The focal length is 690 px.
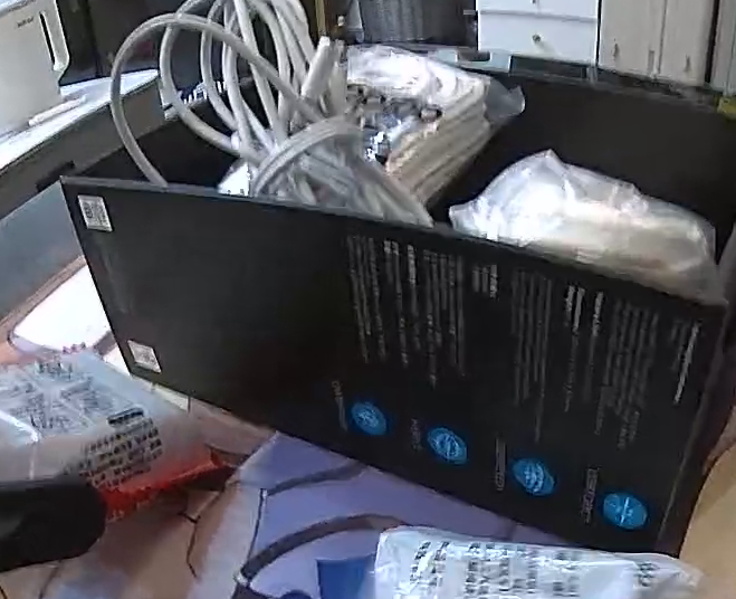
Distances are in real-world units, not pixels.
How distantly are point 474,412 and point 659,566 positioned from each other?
5.0cm

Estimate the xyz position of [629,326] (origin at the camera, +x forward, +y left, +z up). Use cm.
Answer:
(11.1, -4.4, -0.3)

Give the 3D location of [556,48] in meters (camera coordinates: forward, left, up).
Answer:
(1.820, -0.487, 0.741)

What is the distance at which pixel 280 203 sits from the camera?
0.145m

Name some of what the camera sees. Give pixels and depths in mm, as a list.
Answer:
- box [456,376]: 141 mm
- red-ended packet [76,420]: 153 mm
- white kettle [15,57]: 982 mm

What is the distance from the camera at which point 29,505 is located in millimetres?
125

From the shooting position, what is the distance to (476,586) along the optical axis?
12.2 cm

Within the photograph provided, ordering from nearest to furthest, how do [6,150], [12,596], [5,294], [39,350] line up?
[12,596]
[39,350]
[5,294]
[6,150]

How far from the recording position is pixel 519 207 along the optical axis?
15.4 centimetres

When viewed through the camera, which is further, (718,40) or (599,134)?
(718,40)

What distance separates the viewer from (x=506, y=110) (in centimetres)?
21.7

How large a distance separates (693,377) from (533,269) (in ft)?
0.109

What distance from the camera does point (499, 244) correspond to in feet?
0.390

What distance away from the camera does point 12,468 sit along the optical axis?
0.467 feet

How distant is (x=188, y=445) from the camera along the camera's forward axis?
17.2 centimetres

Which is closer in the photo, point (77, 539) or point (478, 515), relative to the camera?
point (77, 539)

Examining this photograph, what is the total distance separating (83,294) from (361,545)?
18.8 cm

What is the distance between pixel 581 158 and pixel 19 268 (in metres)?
0.273
